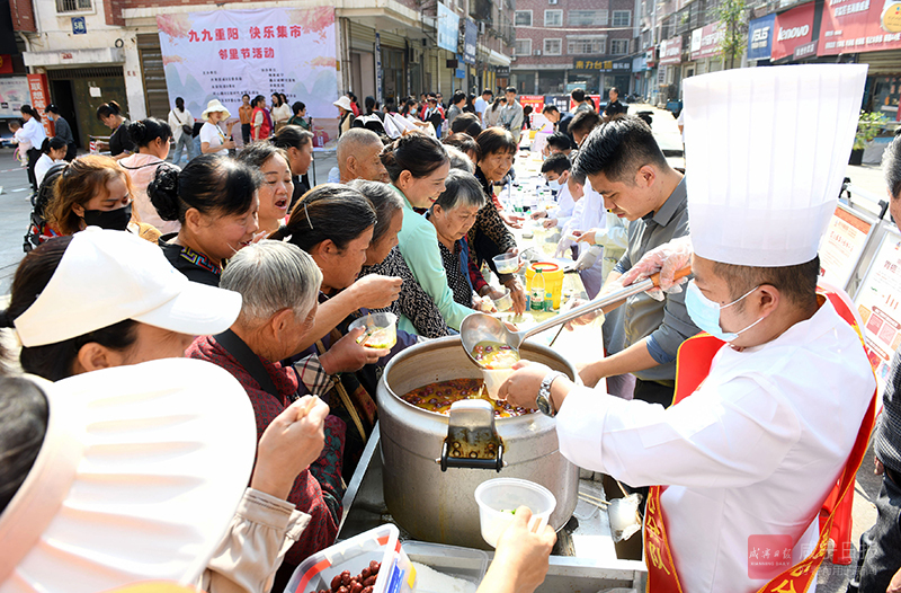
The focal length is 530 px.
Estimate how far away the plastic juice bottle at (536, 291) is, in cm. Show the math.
Edge pixels: (538, 267), (537, 310)
Actual size ≈ 29.2 cm
Size in pixels = √((538 - 537)² + (310 - 267)²) = 43 px
Distance = focal length · actual size / size in pixels = 530 · 29.2 / 43 = 359.9 cm
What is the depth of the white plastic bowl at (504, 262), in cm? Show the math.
Edge pixels: (492, 260), (518, 260)
Actual size ≈ 17.4 cm
Size in pixels = 518 - 492 = 26 px
Distance = focal length · actual size / size in pixels = 530 · 17.4 / 26 = 354.7 cm
